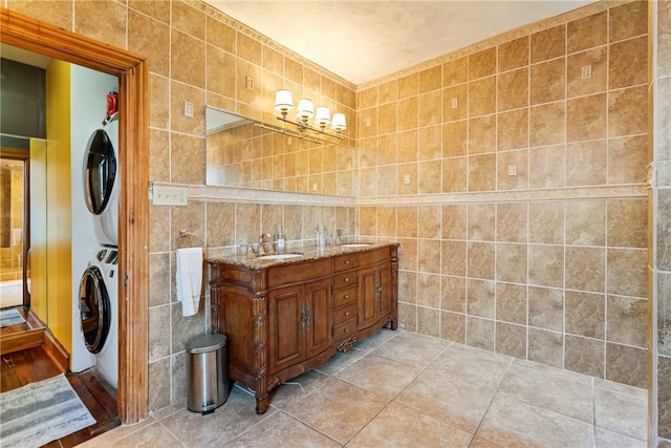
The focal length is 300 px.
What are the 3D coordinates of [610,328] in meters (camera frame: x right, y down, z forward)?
(1.97, 0.75, 2.19)

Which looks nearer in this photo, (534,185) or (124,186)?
(124,186)

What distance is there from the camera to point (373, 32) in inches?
98.3

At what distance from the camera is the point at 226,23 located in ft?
7.38

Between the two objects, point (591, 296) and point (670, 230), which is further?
point (591, 296)

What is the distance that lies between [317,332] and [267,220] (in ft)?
3.23

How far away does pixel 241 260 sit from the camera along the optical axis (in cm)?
196

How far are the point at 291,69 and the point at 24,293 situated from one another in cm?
451

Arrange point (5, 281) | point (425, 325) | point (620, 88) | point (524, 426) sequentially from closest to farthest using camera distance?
point (524, 426) → point (620, 88) → point (425, 325) → point (5, 281)

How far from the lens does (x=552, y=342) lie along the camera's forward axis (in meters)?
2.41

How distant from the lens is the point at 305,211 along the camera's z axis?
2943 mm

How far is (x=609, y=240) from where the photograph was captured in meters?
2.18

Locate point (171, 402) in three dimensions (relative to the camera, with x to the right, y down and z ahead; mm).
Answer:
(-1037, 1126, 1925)

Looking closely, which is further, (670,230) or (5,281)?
(5,281)

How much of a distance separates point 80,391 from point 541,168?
3.78 m

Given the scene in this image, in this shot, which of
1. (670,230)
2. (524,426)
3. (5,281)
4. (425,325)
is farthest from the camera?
(5,281)

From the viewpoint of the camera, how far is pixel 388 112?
10.9 feet

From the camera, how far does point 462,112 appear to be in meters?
2.80

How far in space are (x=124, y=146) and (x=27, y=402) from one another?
176 centimetres

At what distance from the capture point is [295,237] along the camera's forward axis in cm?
282

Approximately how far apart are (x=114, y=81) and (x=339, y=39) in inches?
71.0

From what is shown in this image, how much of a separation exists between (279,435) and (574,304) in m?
2.29

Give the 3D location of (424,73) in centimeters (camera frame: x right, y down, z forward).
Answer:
(88, -149, 303)
